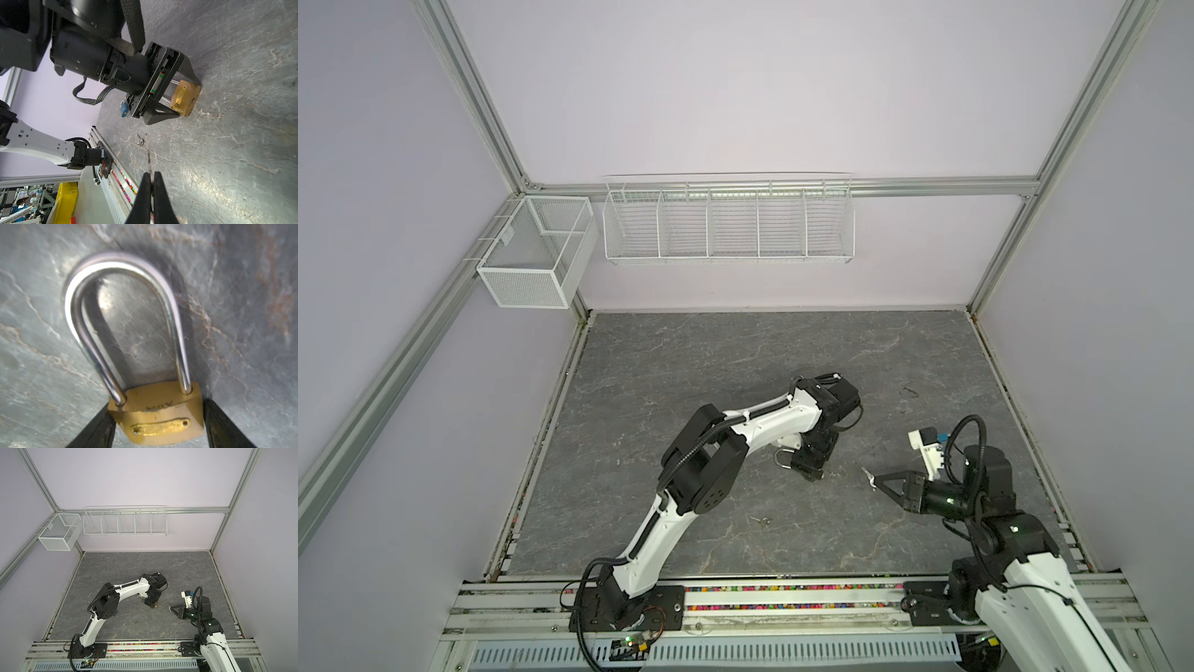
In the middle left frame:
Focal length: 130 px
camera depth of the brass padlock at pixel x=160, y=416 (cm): 7
